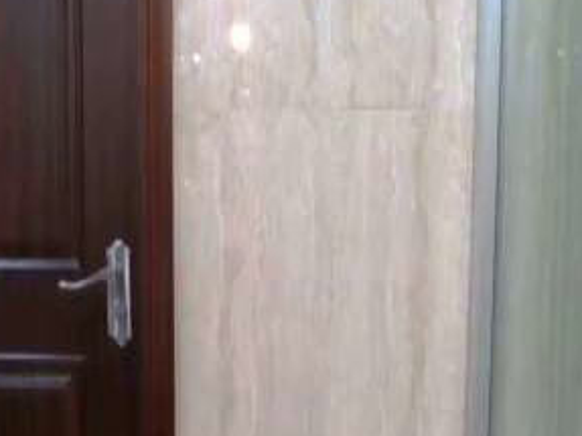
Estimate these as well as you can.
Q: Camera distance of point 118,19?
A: roughly 49.2 inches
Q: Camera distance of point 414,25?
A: roughly 46.5 inches
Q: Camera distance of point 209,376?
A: roughly 45.5 inches
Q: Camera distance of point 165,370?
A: roughly 44.6 inches
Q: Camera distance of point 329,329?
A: roughly 46.0 inches
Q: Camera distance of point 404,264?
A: roughly 46.3 inches
